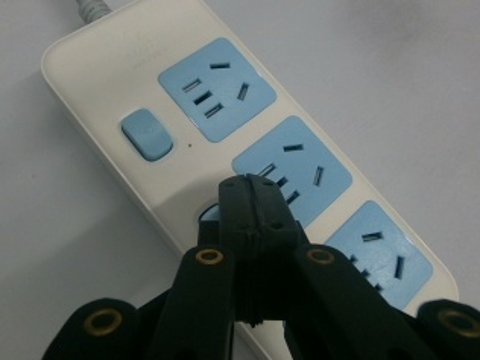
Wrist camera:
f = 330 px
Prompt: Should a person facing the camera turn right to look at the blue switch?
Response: yes

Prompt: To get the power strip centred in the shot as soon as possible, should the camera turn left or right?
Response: left

